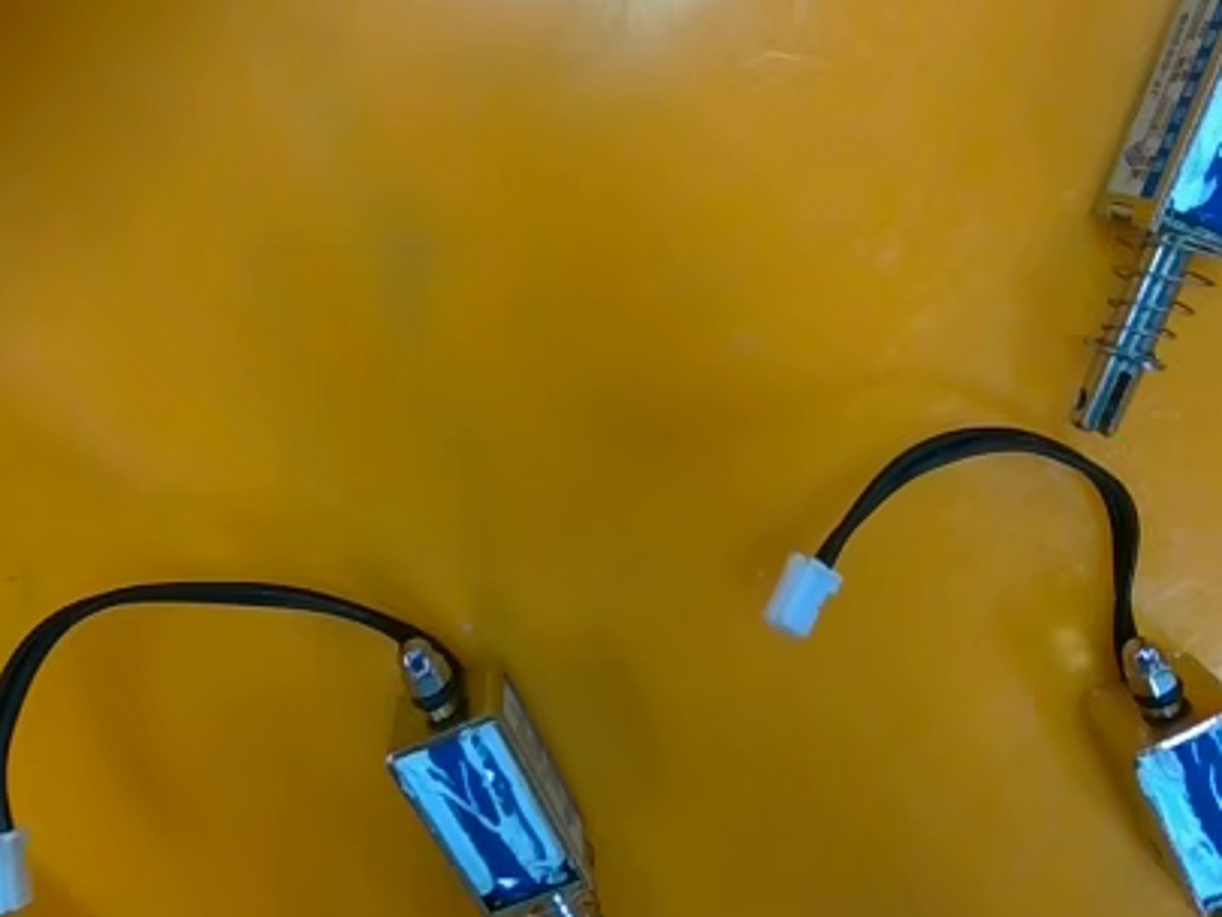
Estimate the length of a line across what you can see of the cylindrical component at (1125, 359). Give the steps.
Actual size ≈ 2.3 cm
Endpoints: (1098, 431), (1171, 240)
Size in pixels = sqrt((1171 - 1098)^2 + (431 - 240)^2) = 204 px
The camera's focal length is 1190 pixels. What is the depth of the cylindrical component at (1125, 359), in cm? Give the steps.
Depth = focal length * actual size / size in pixels = 1190 * 2.3 / 204 = 13.4 cm
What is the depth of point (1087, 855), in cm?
16.9
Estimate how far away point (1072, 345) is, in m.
0.145
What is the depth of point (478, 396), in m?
0.146
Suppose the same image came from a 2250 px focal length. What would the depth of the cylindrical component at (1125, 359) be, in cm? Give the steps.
Depth = focal length * actual size / size in pixels = 2250 * 2.3 / 204 = 25.4 cm
